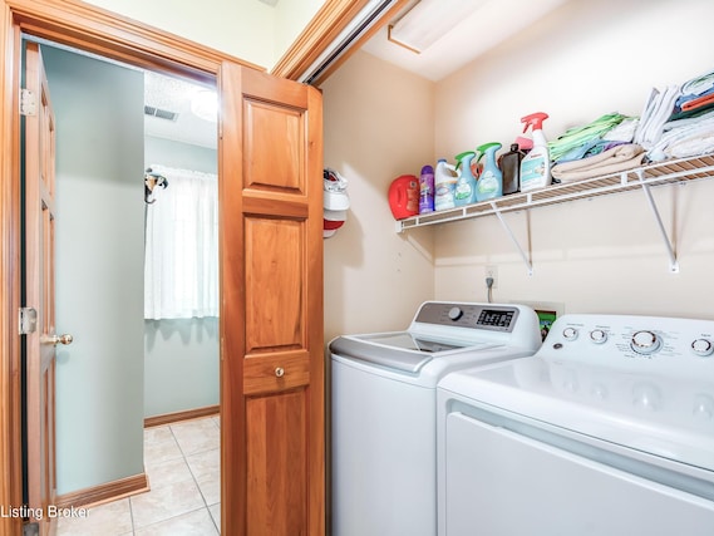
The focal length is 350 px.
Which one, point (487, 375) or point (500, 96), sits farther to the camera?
point (500, 96)

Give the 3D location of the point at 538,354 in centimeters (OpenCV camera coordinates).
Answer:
(72, 34, 140)

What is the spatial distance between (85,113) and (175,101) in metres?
0.81

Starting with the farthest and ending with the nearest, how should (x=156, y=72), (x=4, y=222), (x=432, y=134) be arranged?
(x=432, y=134) > (x=156, y=72) > (x=4, y=222)

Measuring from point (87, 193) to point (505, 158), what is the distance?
2.33m

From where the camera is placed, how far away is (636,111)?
141 centimetres

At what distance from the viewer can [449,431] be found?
107cm

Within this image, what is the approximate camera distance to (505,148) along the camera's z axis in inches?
72.3

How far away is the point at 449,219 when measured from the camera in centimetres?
186

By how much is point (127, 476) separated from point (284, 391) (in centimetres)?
158

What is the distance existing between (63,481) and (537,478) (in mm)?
2498

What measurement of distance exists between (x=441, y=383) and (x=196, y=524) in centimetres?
174

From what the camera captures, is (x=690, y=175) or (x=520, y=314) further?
(x=520, y=314)

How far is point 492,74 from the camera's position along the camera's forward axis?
1934 millimetres

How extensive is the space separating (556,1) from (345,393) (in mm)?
2010

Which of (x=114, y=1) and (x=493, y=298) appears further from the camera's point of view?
(x=493, y=298)

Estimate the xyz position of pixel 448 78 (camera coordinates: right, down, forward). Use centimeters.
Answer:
(57, -118, 219)

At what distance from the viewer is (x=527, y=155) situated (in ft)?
4.95

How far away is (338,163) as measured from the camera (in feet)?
6.18

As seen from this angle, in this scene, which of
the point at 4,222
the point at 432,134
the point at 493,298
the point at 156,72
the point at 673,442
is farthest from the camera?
the point at 432,134

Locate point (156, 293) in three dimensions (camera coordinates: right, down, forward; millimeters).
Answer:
(-1907, 239, 3298)

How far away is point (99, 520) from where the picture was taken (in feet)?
6.30

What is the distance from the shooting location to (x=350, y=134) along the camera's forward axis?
1.92 metres
